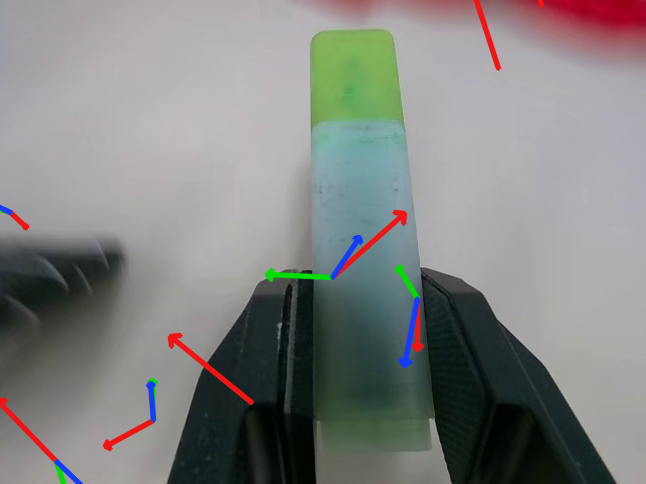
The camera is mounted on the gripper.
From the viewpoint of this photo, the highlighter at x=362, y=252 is 9 cm away.
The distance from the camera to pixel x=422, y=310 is 8 cm.
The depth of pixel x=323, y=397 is 8 cm.
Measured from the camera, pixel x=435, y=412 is 8 cm away.
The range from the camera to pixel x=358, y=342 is 8 cm.
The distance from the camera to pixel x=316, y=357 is 8 cm.
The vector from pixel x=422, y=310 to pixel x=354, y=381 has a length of 2 cm.
